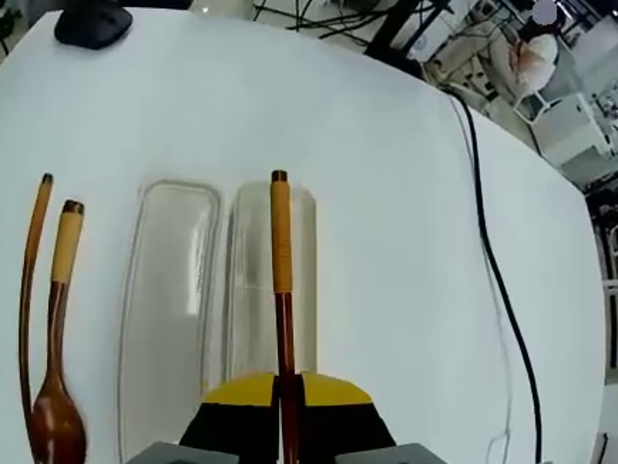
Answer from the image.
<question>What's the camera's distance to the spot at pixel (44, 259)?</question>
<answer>139 mm</answer>
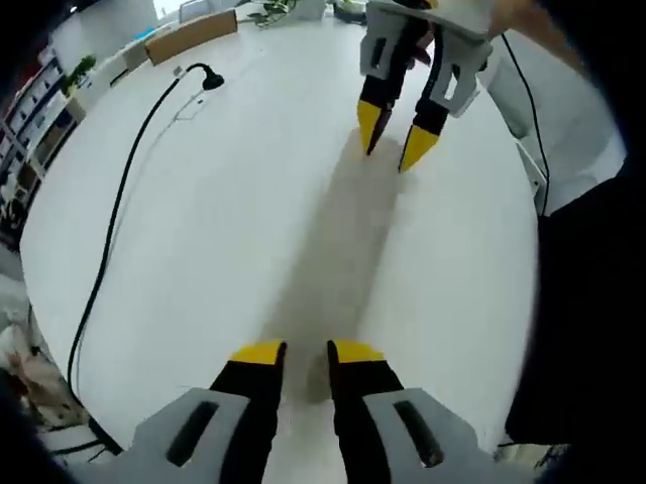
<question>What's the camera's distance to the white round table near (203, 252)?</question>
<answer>165 mm</answer>
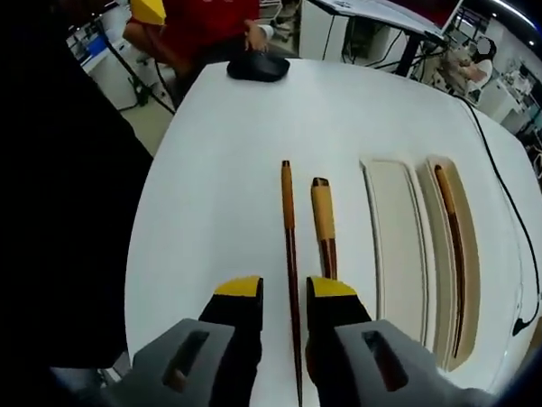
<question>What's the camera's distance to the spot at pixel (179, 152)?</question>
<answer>191 mm</answer>
